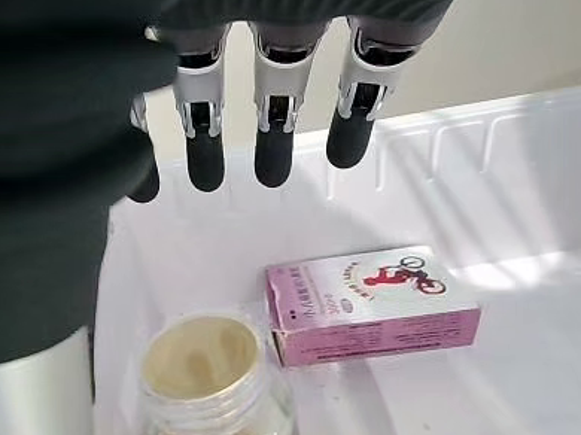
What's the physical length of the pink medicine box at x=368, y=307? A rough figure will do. 4 inches
